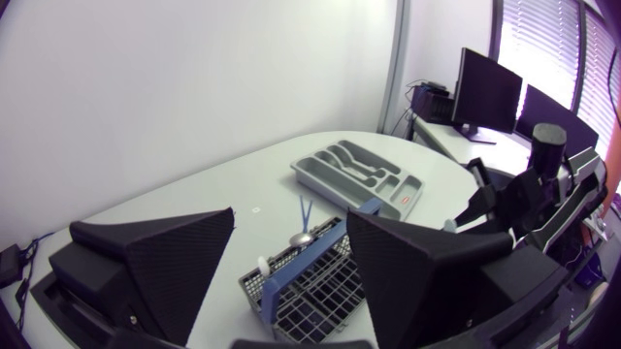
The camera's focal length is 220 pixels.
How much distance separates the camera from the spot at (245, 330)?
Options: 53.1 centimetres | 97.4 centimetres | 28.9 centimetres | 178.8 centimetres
28.9 centimetres

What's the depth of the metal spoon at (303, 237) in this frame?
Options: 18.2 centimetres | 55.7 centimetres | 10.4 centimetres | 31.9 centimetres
31.9 centimetres

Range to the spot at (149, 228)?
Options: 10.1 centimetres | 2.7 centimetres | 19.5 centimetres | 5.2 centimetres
5.2 centimetres

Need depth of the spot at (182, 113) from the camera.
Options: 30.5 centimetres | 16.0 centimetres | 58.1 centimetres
58.1 centimetres

